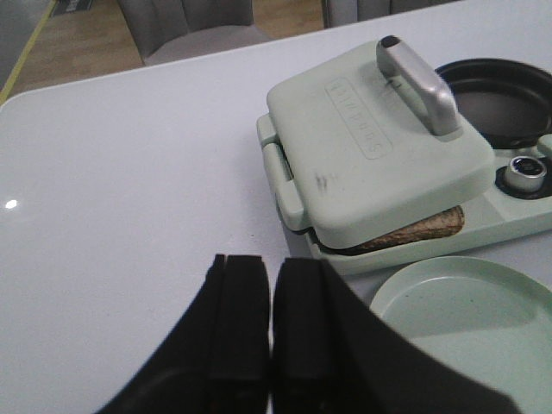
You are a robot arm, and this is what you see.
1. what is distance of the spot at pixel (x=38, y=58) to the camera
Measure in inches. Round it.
113 inches
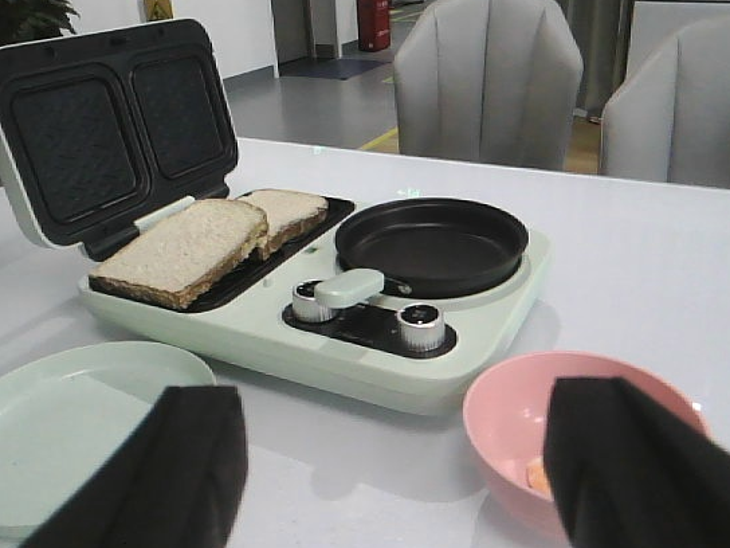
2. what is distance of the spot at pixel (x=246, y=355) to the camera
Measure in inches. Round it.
19 inches
